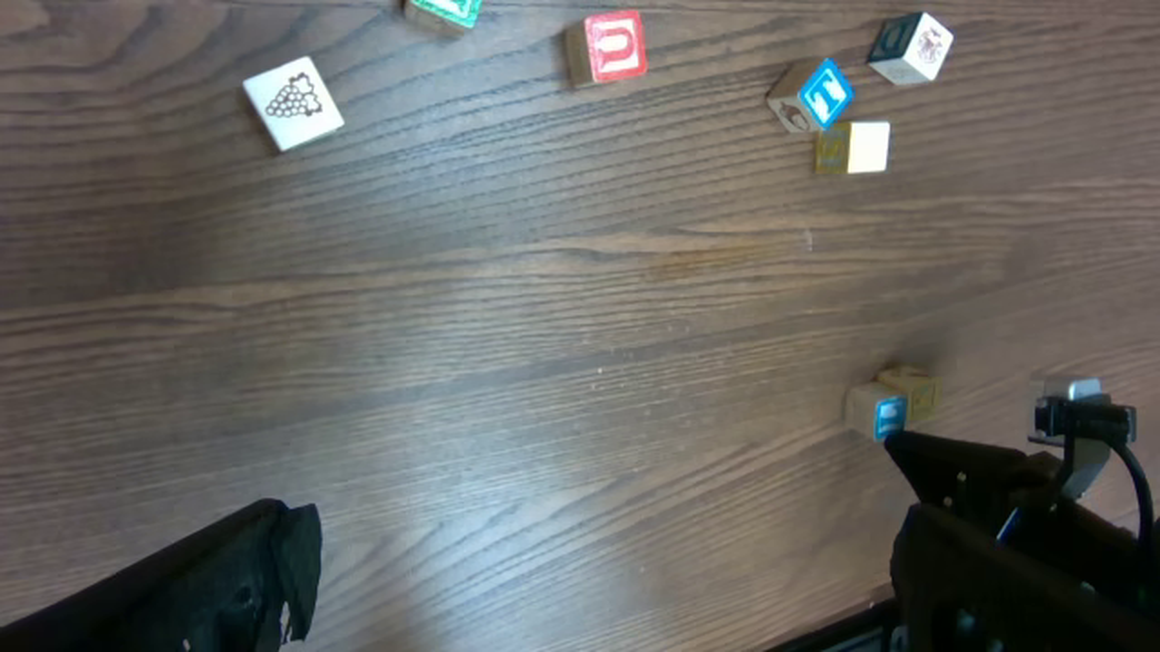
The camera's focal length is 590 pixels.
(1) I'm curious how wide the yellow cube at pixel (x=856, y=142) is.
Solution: Approximately 0.030 m
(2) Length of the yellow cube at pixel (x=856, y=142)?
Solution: Approximately 0.043 m
